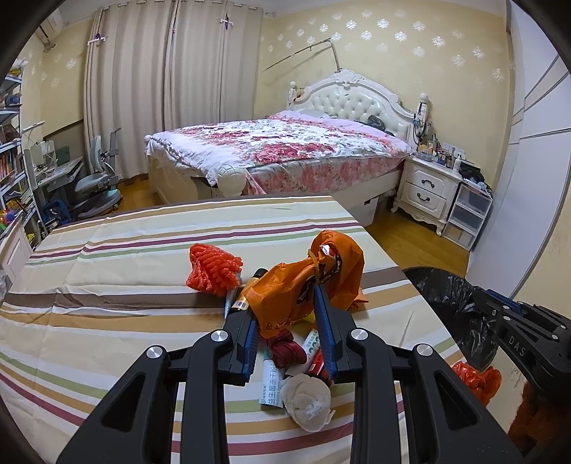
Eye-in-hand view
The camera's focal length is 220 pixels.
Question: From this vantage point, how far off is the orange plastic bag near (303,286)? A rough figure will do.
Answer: 0.1 metres

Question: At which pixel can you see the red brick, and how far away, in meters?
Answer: This image doesn't seem to have a red brick in it.

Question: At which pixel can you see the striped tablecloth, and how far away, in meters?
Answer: (125,293), 0.2 metres

